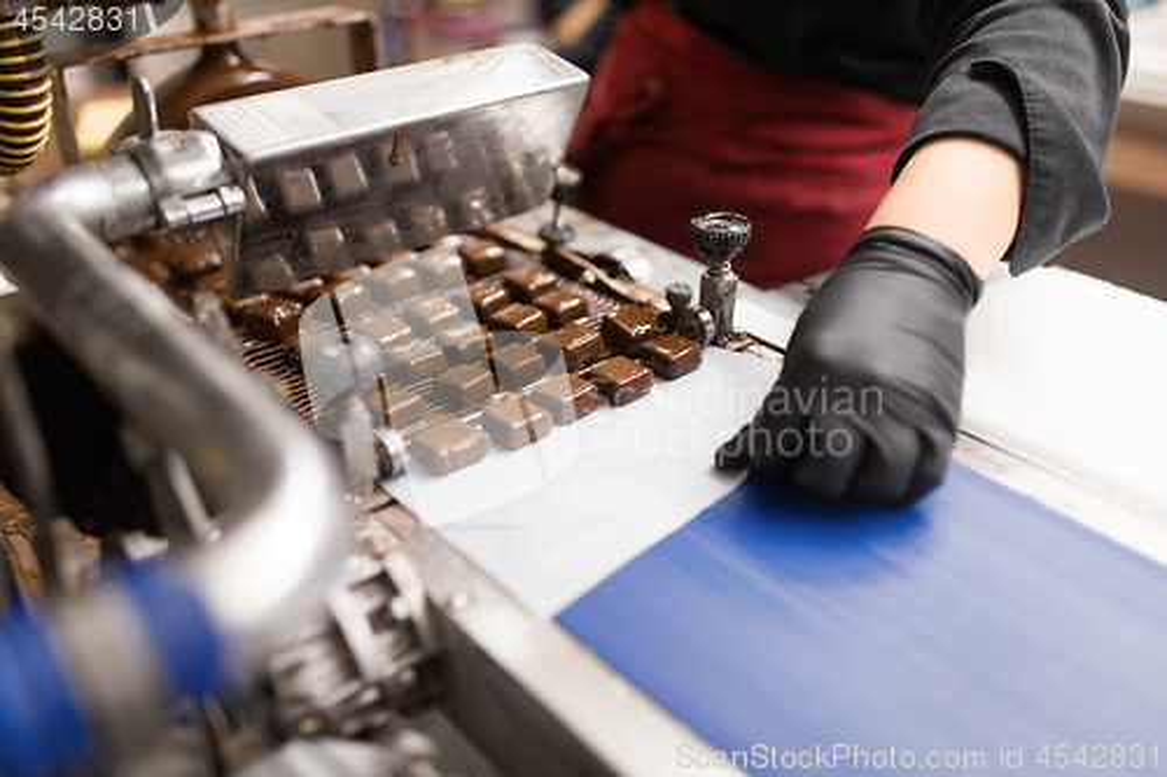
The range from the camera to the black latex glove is 474 millimetres.
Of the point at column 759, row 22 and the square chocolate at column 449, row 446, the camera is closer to the square chocolate at column 449, row 446.
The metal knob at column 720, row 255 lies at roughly 570 millimetres from the camera.
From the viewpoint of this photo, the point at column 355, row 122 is 500 millimetres away.
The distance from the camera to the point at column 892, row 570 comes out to 458 millimetres.
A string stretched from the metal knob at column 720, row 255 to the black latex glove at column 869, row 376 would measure 127 millimetres.
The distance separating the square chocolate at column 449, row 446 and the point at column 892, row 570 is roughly 205 millimetres.
